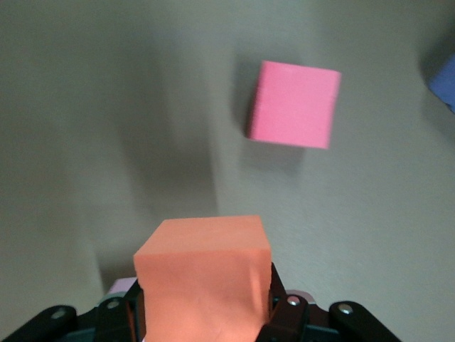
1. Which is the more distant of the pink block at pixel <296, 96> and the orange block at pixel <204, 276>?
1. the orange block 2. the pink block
2
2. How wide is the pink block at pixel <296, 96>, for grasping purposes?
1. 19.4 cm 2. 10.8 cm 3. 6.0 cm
3
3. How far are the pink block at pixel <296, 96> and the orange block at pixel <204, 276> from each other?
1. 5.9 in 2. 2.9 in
1
